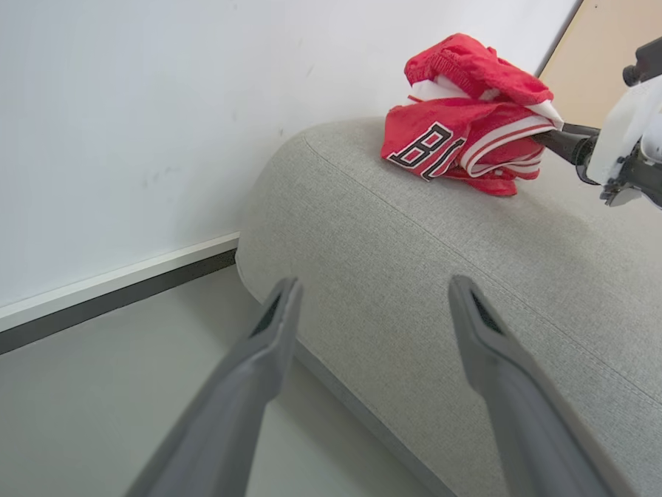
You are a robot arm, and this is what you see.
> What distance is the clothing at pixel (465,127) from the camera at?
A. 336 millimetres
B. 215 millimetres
A
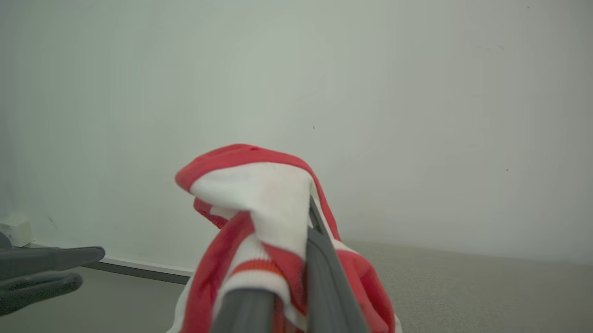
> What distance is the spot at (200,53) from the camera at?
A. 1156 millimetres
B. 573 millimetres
B
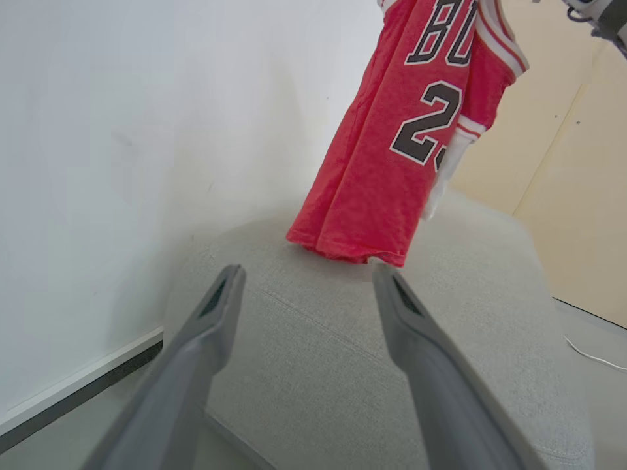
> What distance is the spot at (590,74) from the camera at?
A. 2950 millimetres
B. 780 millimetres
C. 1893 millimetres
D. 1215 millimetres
D
